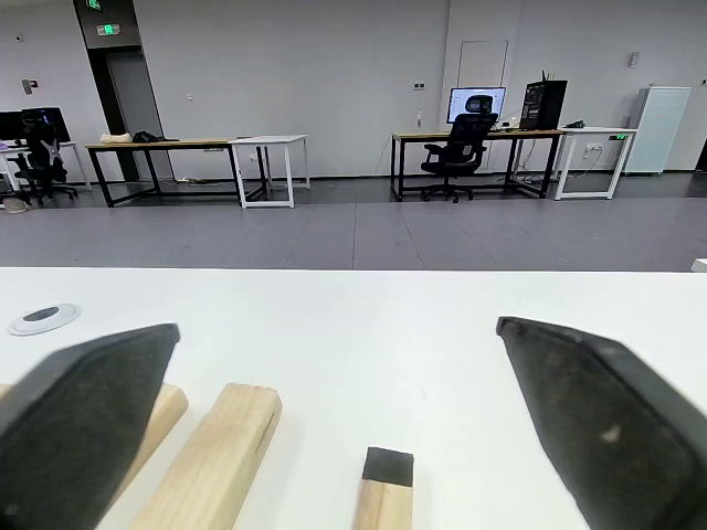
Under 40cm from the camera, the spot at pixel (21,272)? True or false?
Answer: False
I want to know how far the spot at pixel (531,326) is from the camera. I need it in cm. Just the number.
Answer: 8.2
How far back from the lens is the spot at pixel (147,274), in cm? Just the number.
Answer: 45.6
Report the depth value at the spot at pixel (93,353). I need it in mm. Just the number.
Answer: 63
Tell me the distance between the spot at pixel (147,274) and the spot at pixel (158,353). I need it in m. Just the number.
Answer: 0.438
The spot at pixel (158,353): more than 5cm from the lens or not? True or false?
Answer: True
